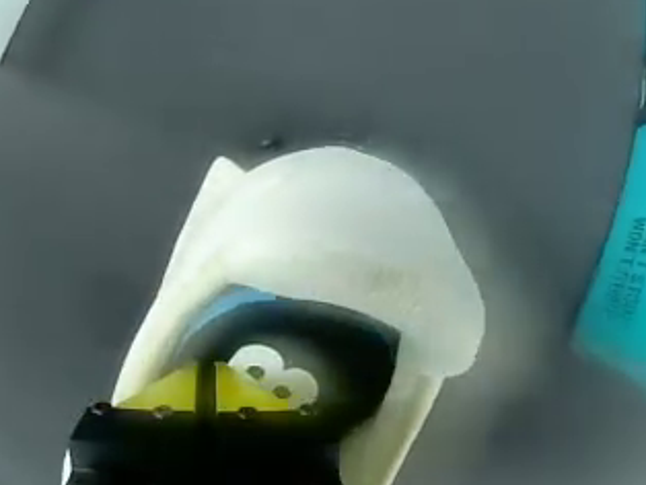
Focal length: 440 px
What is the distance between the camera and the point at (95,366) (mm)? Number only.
170
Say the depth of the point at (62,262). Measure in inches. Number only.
6.4
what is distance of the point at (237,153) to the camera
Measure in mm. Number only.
168
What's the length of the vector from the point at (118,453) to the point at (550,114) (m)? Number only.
0.220
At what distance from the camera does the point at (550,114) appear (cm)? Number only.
19.0
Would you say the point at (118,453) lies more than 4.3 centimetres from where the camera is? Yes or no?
Yes.
